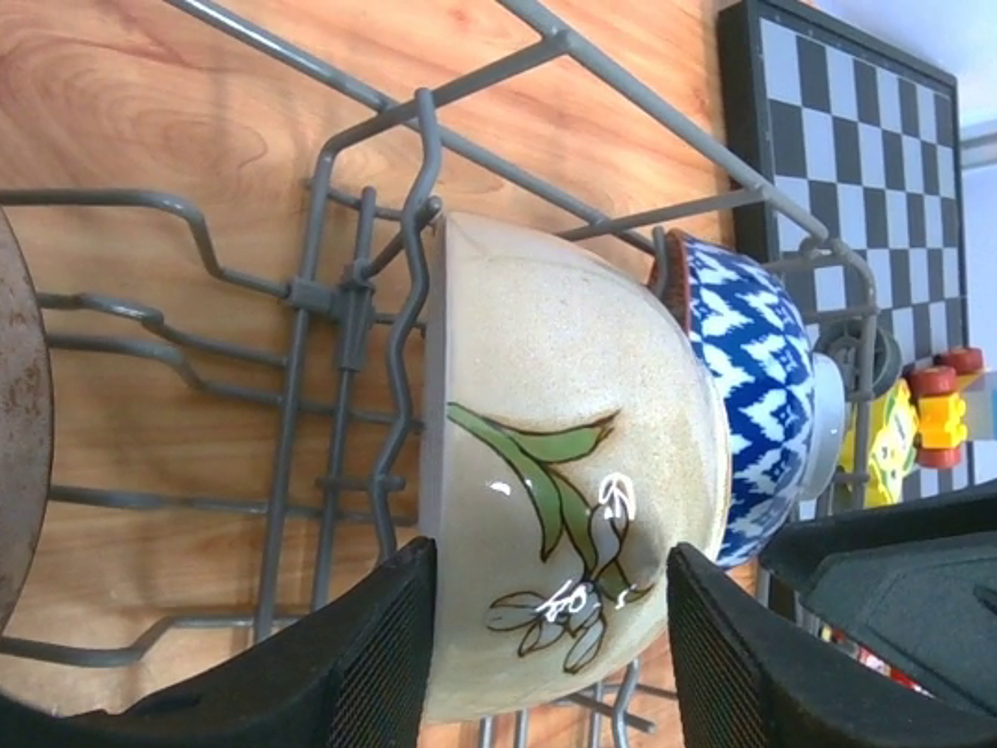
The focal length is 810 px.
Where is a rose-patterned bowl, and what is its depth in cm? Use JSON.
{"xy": [575, 456], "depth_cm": 14.5}
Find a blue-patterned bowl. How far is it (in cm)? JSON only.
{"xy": [728, 302], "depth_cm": 21.3}
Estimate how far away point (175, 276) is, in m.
0.195
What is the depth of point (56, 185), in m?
0.175
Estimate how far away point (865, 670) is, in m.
0.080
